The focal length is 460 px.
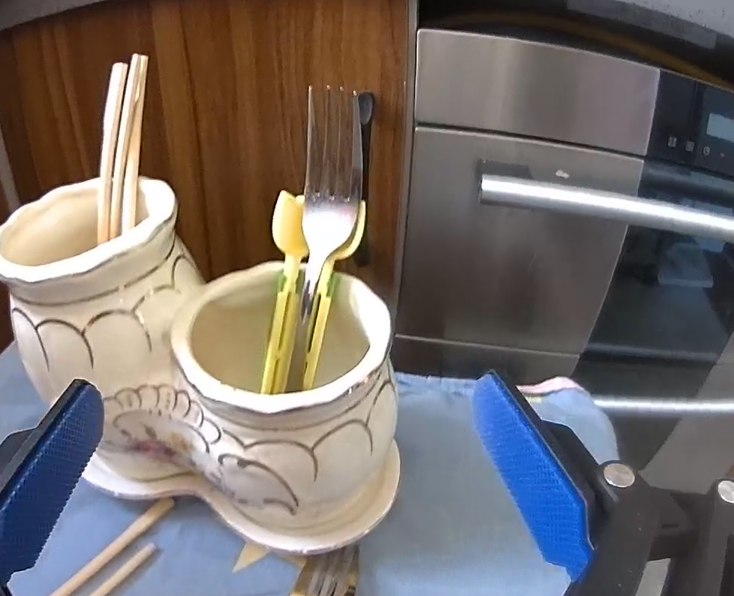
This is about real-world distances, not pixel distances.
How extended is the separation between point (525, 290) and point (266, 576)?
1.061 feet

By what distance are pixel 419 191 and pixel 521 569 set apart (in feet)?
0.940

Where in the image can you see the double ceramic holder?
(206, 395)

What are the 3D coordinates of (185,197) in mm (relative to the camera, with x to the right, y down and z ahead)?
(-172, -94, 408)

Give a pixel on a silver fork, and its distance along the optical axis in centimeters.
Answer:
[328, 207], 18.1 centimeters

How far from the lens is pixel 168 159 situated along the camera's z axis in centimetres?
38.6

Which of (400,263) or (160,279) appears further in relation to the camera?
(400,263)

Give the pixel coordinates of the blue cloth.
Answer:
(425, 590)

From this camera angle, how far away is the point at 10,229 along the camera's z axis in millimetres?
150

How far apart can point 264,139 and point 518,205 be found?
0.694ft

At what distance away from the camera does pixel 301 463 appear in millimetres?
152

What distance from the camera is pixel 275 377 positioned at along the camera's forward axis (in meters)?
0.186

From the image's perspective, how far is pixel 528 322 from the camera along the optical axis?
17.01 inches

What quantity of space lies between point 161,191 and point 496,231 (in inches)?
11.24

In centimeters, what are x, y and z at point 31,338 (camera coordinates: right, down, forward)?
(-12.5, 1.9, 14.2)

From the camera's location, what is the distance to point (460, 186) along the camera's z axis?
36.3 cm

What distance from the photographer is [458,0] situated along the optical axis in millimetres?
299

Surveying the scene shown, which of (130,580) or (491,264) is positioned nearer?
(130,580)

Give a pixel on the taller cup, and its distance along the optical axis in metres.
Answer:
[86,275], 0.131 metres

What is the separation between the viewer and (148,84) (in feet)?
1.125
